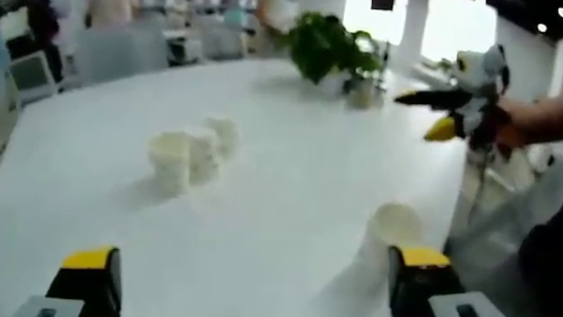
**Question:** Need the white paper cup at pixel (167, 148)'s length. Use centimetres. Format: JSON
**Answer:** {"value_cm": 10.0}

